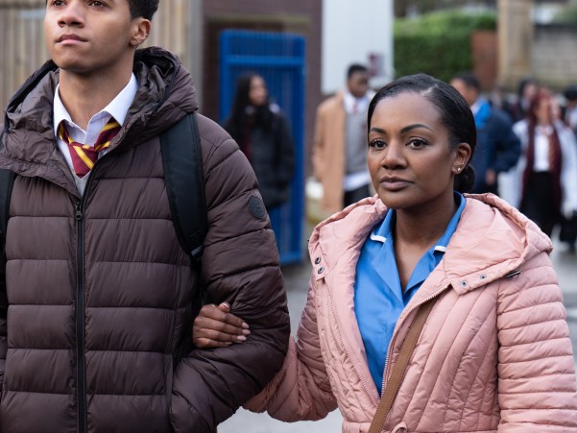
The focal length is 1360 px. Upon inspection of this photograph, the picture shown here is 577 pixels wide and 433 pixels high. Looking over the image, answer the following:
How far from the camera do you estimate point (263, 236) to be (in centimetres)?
314

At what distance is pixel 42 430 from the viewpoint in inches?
120

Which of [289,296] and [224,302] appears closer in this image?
[224,302]

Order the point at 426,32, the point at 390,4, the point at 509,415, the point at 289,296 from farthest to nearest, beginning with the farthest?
1. the point at 426,32
2. the point at 390,4
3. the point at 289,296
4. the point at 509,415

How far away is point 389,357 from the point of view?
292cm

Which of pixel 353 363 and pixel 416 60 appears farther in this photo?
pixel 416 60

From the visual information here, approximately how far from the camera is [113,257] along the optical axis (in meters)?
3.03

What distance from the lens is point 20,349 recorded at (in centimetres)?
307

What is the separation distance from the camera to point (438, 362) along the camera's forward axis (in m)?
2.87

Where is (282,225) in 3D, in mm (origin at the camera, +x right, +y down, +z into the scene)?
(-53, 80, 12569)

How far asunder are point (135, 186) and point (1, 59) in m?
8.08

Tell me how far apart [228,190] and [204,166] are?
3.1 inches

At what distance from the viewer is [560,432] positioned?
2.81m

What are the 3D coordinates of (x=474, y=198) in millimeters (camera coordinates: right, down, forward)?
(435, -43, 3193)

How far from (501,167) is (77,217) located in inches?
353

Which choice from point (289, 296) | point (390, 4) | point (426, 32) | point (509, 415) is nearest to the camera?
point (509, 415)

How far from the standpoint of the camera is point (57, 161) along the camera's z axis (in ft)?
10.0

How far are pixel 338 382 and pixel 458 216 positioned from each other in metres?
0.46

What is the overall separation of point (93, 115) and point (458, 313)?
3.14 feet

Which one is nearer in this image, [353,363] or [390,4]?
[353,363]

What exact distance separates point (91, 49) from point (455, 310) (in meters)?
1.01

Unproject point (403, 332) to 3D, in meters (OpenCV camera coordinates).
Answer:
(0.25, 0.25, 2.91)

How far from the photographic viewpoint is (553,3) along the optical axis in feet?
202
